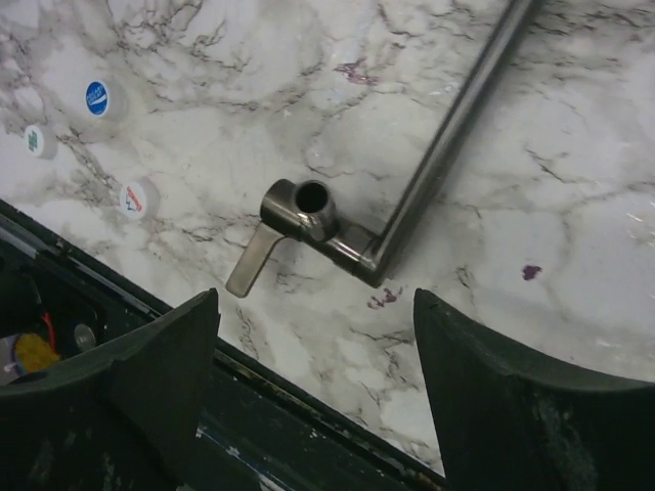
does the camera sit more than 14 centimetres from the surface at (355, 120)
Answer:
Yes
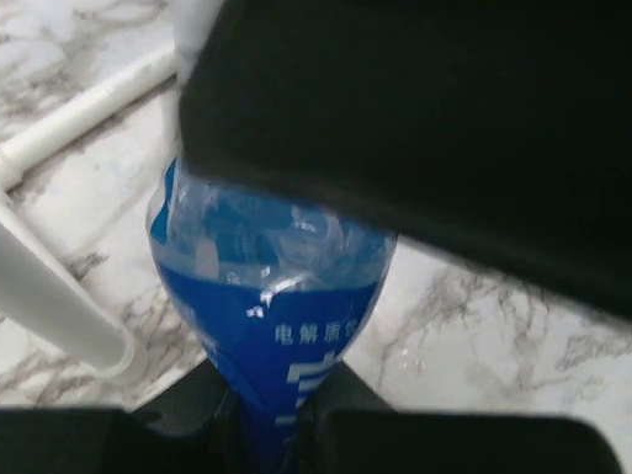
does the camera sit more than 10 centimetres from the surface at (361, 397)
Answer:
No
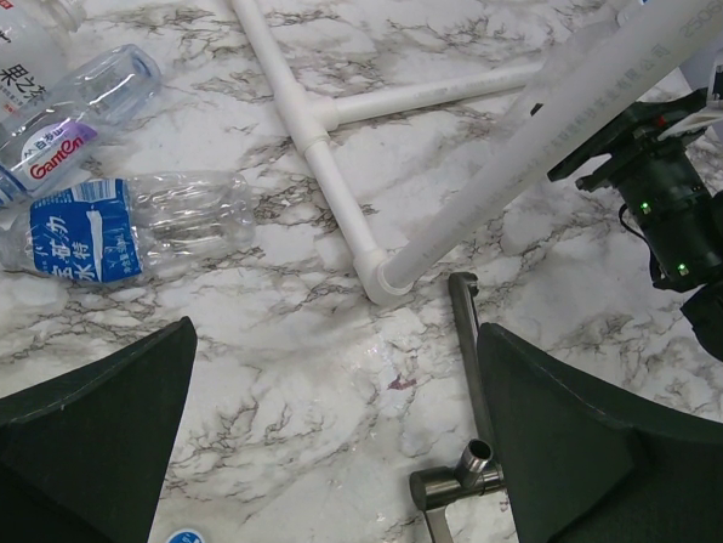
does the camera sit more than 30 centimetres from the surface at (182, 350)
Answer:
No
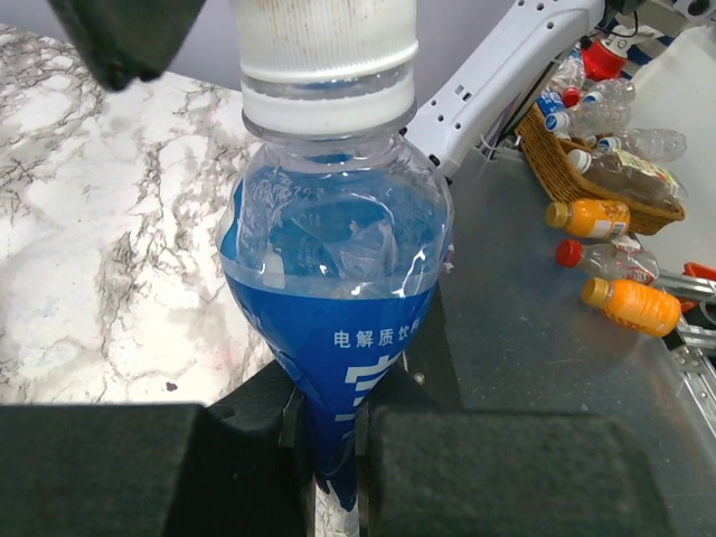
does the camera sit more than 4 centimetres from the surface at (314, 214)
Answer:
Yes
